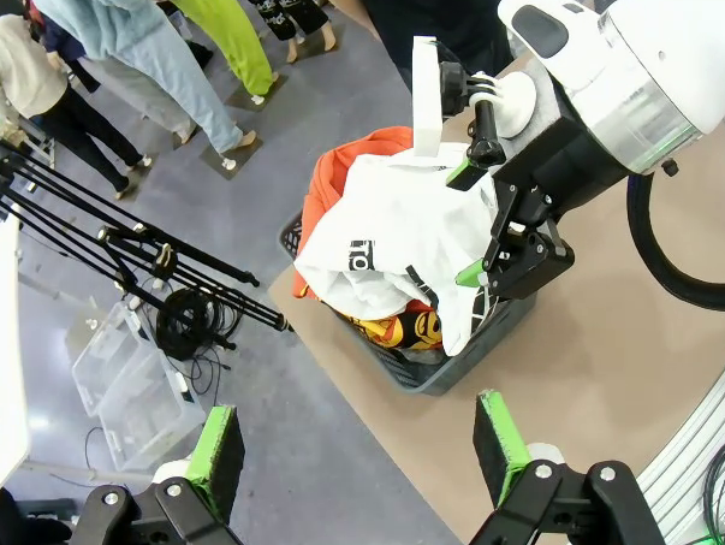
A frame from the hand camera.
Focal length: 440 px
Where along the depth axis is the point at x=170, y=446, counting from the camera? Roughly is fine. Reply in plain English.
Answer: The depth is 168 cm.
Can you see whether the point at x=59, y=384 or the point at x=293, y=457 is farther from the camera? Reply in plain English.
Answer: I'd go with the point at x=59, y=384.
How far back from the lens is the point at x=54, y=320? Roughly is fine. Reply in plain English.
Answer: About 248 cm.
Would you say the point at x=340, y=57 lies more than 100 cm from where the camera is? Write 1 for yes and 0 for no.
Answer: 1
